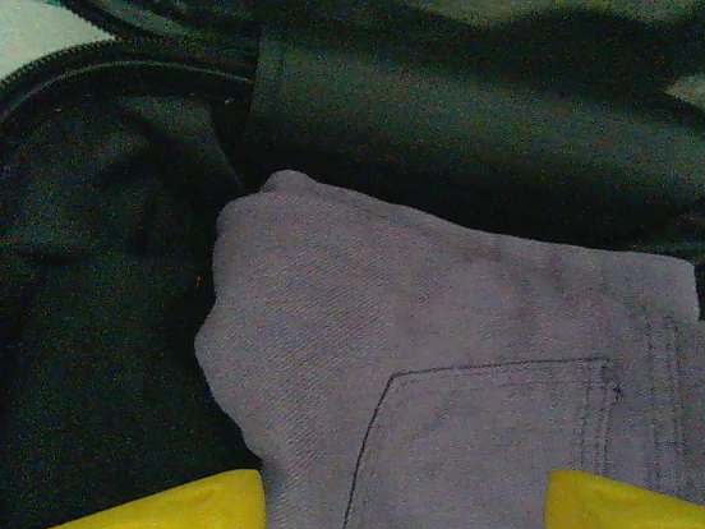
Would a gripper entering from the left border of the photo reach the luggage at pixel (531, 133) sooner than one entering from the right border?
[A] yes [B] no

B

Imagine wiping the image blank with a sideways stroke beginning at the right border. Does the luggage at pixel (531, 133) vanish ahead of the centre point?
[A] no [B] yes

B

